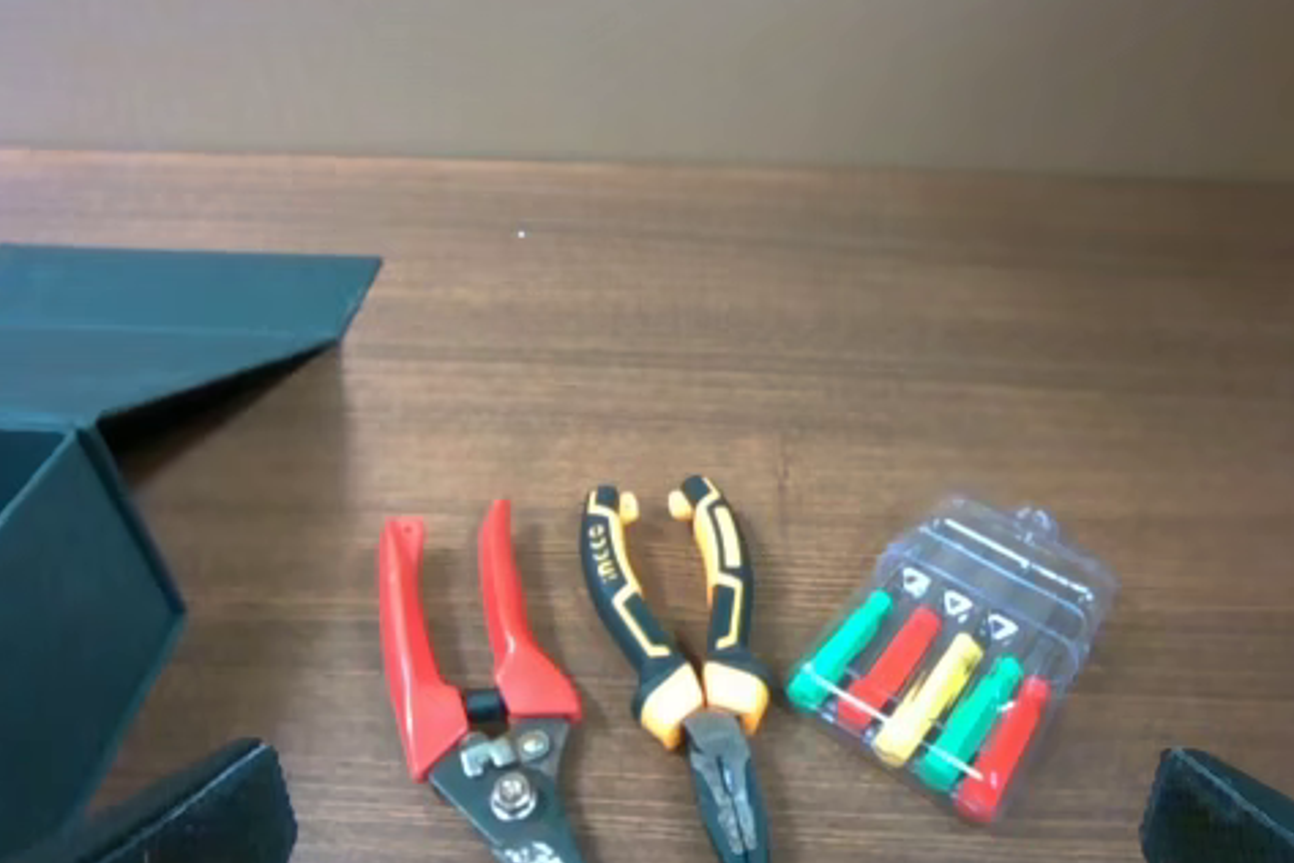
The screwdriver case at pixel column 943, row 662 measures 0.07 metres across.
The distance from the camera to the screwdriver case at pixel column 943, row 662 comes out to 0.28 metres.
